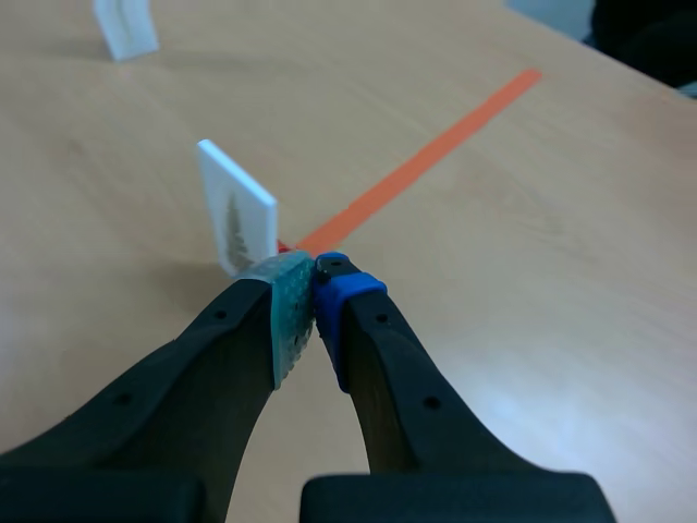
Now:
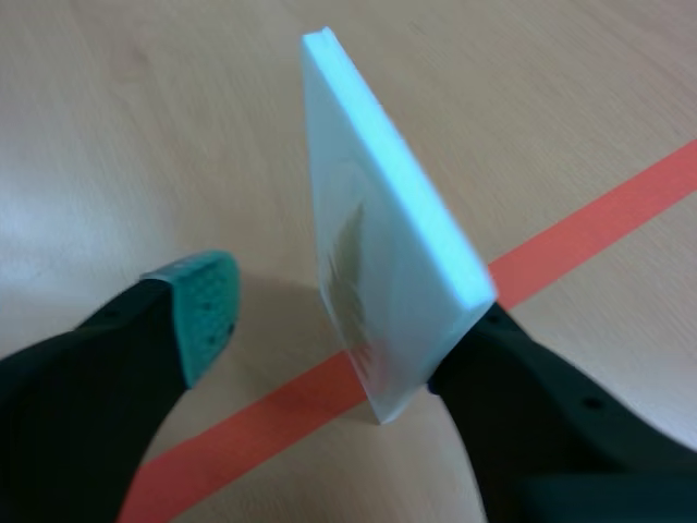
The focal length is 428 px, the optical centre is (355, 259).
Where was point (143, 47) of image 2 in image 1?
[74, 140]
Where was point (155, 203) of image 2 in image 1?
[109, 233]
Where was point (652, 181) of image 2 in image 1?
[392, 180]
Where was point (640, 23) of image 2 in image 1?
[382, 97]
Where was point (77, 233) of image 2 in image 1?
[61, 258]
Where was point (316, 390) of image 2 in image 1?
hidden
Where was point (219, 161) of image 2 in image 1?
[146, 204]
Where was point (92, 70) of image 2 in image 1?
[40, 158]
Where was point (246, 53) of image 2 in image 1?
[150, 137]
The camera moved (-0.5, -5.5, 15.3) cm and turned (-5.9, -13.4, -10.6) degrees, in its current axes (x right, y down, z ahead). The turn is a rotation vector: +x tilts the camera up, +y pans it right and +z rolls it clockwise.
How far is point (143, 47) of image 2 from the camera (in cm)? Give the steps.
In image 1: (74, 140)
Lens distortion: small
With the camera's turn undone = (74, 140) rotated by (5.9, 13.4, 10.6) degrees = (220, 69)
Parallax in x = 220 - 143 = 77 px
Pixels from centre = 220 - 355 = -135 px
Depth = (focal length * move right - pixels from centre * move ahead) / parallax = (428 * (-0.5) - (-135) * 15.3) / 77 = (-214 - (-2065.5)) / 77 = 1851.5 / 77 = 24.0 cm
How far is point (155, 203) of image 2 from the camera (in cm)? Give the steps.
In image 1: (109, 233)
Lens distortion: small
With the camera's turn undone = (109, 233) rotated by (5.9, 13.4, 10.6) degrees = (237, 160)
Parallax in x = 237 - 155 = 82 px
Pixels from centre = 237 - 355 = -118 px
Depth = (focal length * move right - pixels from centre * move ahead) / parallax = (428 * (-0.5) - (-118) * 15.3) / 82 = (-214 - (-1805.4)) / 82 = 1591.4 / 82 = 19.4 cm
